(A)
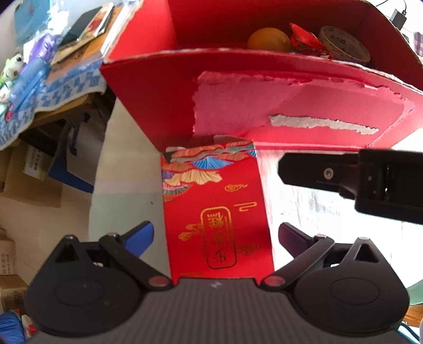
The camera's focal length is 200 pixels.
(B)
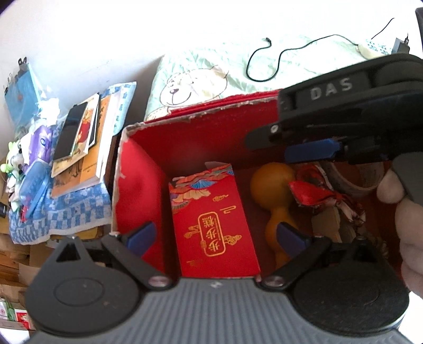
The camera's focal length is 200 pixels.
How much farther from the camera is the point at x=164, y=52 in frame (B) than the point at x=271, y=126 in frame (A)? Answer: 31.8 cm
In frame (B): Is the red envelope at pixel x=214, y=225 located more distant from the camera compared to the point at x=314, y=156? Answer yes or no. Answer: yes
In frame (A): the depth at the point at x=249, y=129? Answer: 15.9 cm
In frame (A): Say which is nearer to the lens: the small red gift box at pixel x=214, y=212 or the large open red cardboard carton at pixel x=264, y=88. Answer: the large open red cardboard carton
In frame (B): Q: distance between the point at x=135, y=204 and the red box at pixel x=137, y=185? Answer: 2.1 cm
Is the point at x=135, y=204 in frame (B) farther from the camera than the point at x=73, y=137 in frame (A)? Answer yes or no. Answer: no
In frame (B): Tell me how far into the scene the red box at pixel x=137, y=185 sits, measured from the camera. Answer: 18.3 cm
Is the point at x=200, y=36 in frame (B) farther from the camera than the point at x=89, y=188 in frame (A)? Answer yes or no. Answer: no
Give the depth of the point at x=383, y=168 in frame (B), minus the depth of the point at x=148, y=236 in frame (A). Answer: 5.3 cm
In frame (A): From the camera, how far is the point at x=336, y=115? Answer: 13.0 cm
